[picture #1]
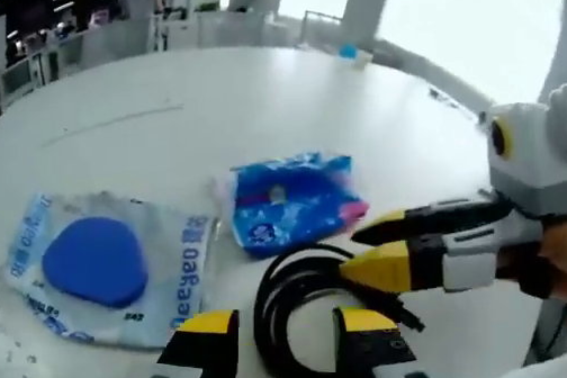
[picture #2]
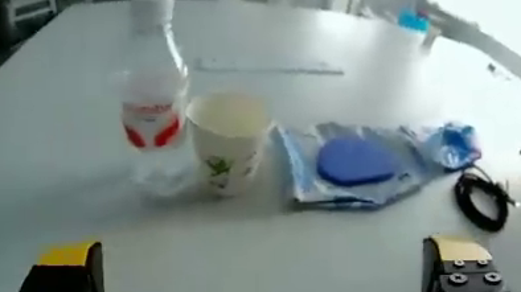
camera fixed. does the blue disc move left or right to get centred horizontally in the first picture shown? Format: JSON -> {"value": "right"}
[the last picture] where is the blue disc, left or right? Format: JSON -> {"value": "right"}
